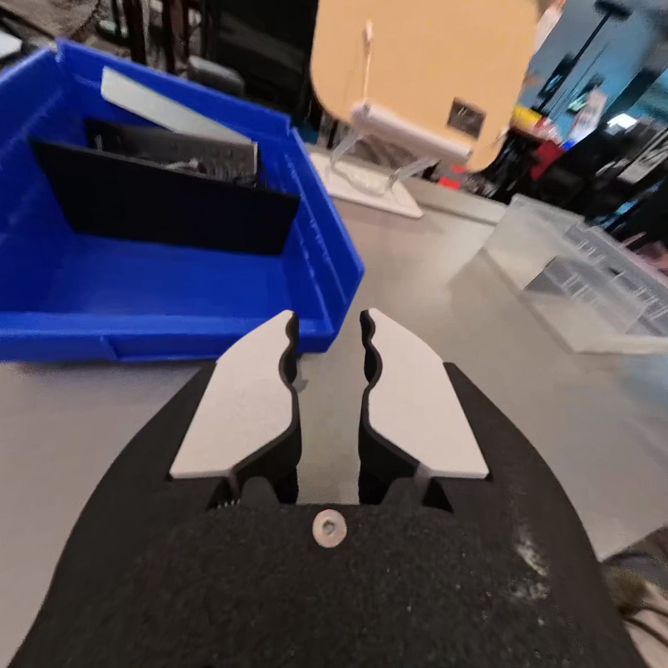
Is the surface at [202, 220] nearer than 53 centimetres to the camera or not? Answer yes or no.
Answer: Yes.
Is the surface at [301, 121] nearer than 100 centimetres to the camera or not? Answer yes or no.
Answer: No.
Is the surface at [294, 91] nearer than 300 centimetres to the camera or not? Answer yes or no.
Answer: Yes.
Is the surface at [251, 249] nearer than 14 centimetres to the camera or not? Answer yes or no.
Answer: No.
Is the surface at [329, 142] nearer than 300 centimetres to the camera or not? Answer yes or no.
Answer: Yes.
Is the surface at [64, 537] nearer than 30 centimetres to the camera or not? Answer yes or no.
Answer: Yes.
